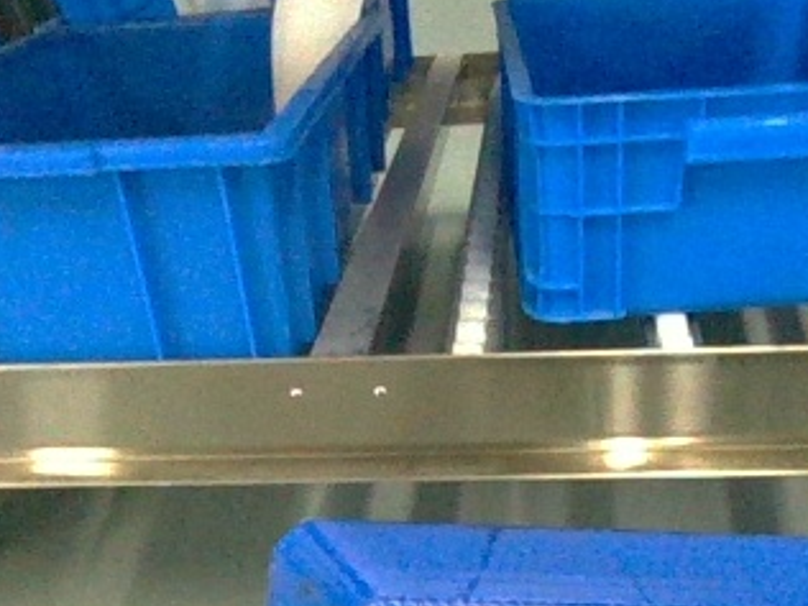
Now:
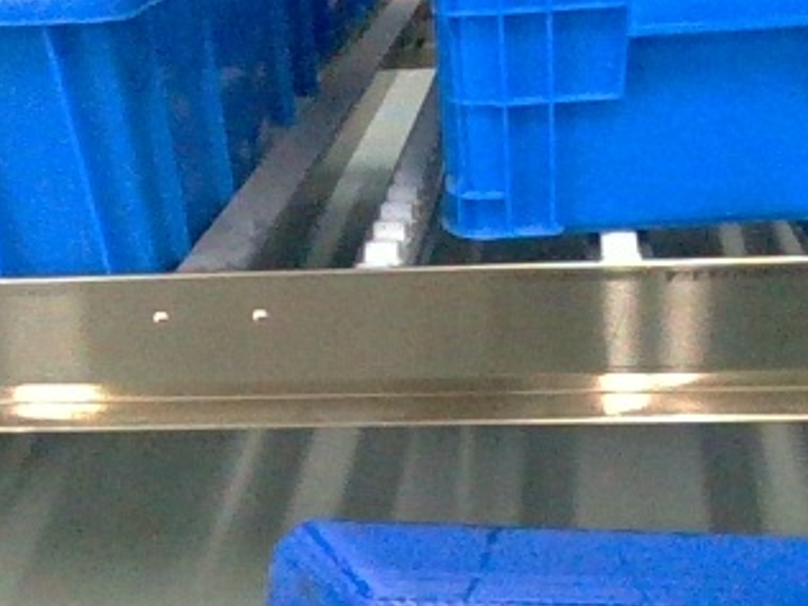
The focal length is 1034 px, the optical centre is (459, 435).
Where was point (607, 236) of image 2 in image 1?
[661, 318]
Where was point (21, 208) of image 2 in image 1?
[183, 304]
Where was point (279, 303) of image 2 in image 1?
[397, 381]
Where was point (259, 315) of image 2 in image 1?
[379, 391]
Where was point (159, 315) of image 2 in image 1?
[296, 391]
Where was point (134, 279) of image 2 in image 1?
[277, 362]
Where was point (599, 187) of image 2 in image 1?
[657, 279]
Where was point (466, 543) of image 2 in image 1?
on the gripper
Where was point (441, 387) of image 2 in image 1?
[528, 448]
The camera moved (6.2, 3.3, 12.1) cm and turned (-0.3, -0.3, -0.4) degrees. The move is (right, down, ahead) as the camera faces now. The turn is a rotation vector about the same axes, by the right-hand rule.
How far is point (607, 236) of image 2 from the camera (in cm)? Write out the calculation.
Match in image 1: (661, 318)
Lens distortion: small
Corrected for the turn = (661, 318) rotated by (0.3, 0.3, 0.4) degrees = (668, 314)
Shift in y = 314 - 236 = 78 px
Pixels from centre = 314 - 435 = -121 px
Depth = (focal length * move down - pixels from centre * move ahead) / shift = (1034 * 3.3 - (-121) * 12.1) / 78 = (3412.2 - (-1464.1)) / 78 = 4876.3 / 78 = 62.5 cm
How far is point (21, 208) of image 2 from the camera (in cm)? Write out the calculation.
Match in image 1: (183, 304)
Lens distortion: small
Corrected for the turn = (183, 304) rotated by (0.3, 0.3, 0.4) degrees = (190, 297)
Shift in x = 190 - 21 = 169 px
Pixels from centre = 190 - 459 = -269 px
Depth = (focal length * move right - pixels from centre * move ahead) / shift = (1034 * 6.2 - (-269) * 12.1) / 169 = (6410.8 - (-3254.9)) / 169 = 9665.7 / 169 = 57.2 cm
